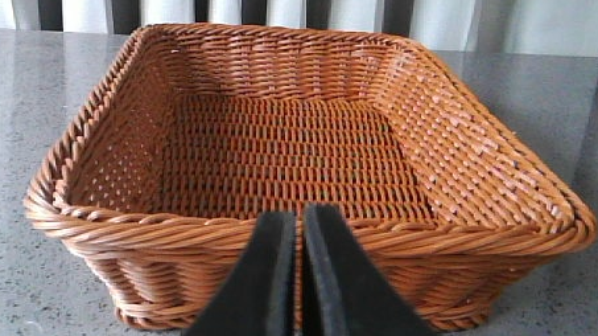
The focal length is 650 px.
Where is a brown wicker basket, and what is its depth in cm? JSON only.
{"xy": [211, 126], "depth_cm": 48.9}
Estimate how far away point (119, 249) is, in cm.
24.3
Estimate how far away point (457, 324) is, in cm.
30.0
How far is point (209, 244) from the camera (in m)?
0.243
